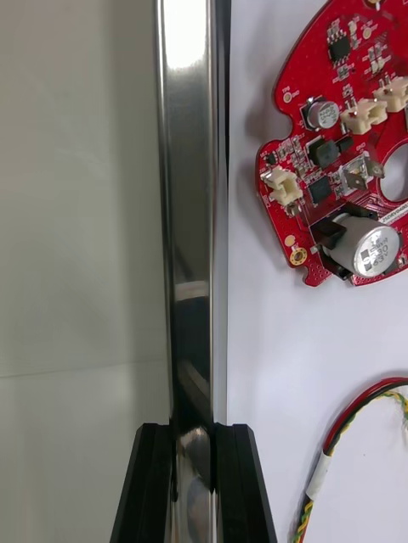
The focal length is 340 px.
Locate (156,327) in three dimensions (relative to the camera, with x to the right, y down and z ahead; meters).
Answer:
(-0.014, 0.020, 0.118)

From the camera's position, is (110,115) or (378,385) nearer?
(110,115)

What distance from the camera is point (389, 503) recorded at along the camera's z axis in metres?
0.172

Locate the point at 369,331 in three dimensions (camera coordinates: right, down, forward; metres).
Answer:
(0.070, 0.024, 0.134)

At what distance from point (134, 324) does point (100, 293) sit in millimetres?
16

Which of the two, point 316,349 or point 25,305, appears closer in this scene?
point 25,305

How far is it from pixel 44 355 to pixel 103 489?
65mm

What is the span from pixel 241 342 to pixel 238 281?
2.5cm

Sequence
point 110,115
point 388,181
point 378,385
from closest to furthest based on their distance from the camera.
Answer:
point 110,115 < point 388,181 < point 378,385

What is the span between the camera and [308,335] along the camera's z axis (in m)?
0.130

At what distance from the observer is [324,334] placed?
0.131m

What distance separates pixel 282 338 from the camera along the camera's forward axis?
0.425 ft

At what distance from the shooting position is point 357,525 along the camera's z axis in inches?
6.78

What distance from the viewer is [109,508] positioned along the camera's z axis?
13.8cm

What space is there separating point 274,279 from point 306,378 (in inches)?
1.81

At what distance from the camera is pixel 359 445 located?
0.155 meters

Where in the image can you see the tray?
(192,213)

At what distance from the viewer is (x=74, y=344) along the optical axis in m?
0.114
